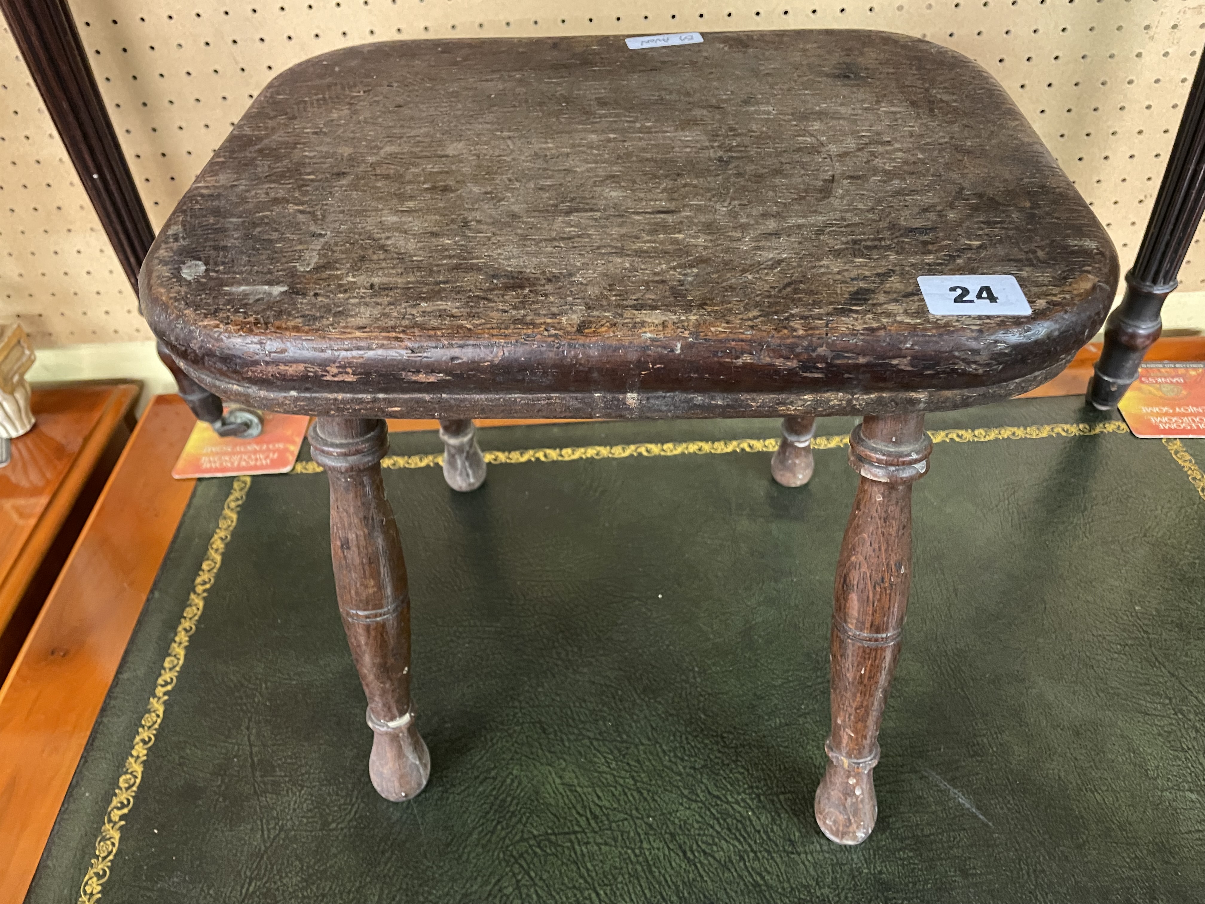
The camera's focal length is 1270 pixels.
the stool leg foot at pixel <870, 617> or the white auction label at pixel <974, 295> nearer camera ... the white auction label
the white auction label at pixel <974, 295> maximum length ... 0.04 metres
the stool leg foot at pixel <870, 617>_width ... 0.03 metres
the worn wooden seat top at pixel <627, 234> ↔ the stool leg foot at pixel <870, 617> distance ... 0.18 metres
